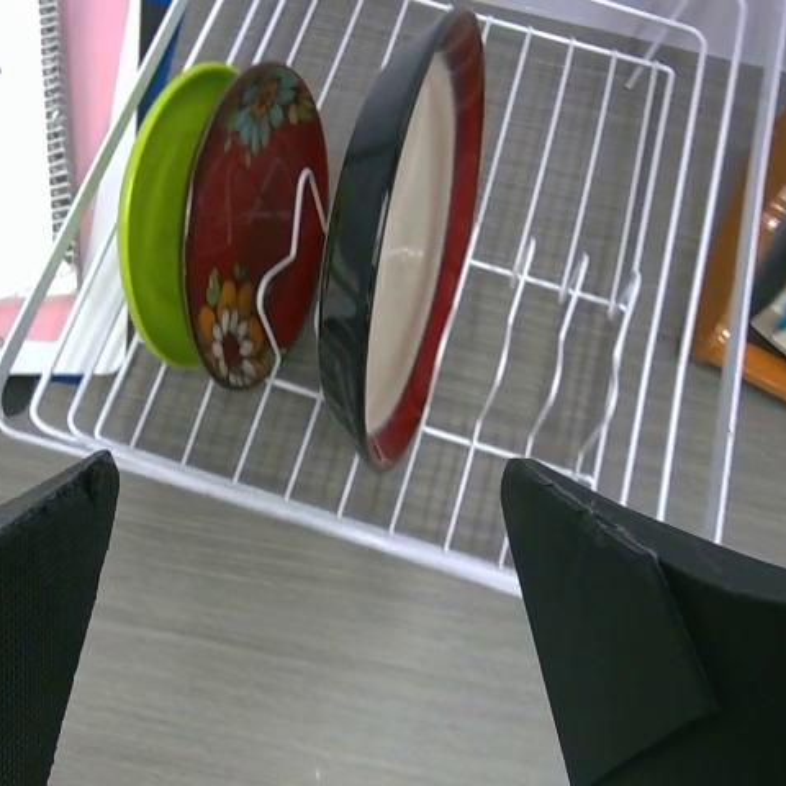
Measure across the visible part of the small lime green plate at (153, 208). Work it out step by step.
Real span ≈ 12.1 cm
Edges: (152, 350), (186, 70)
Apparent span = √((186 - 152)² + (350 - 70)²) = 282 px
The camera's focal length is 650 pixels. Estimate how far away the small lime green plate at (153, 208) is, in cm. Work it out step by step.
Distance = focal length · real span / apparent span = 650 · 12.1 / 282 = 27.9 cm
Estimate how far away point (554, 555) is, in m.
0.119
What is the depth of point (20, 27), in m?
0.412
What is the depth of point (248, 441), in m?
0.372
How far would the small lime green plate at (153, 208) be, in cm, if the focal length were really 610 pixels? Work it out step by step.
Distance = focal length · real span / apparent span = 610 · 12.1 / 282 = 26.2 cm
